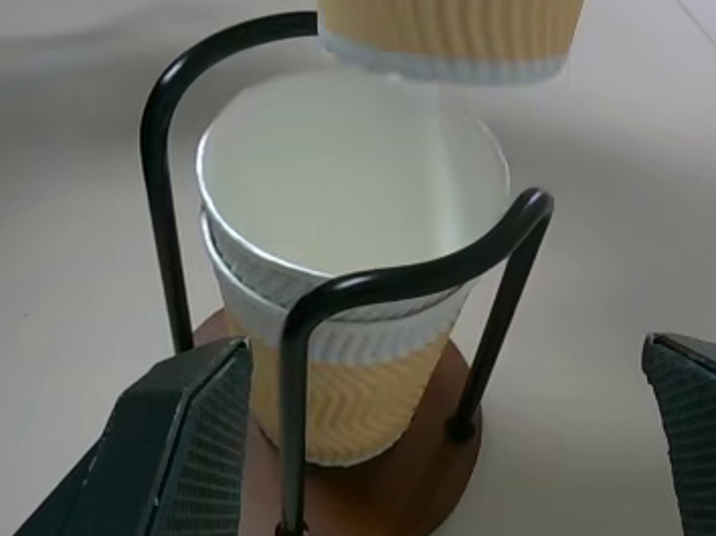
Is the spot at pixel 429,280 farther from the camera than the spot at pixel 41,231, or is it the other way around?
the spot at pixel 41,231
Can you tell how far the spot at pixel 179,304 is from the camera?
approximately 21.1 cm
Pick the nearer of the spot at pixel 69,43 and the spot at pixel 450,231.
the spot at pixel 450,231
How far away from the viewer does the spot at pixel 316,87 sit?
approximately 19.4 cm
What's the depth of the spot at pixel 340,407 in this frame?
approximately 20.2 cm
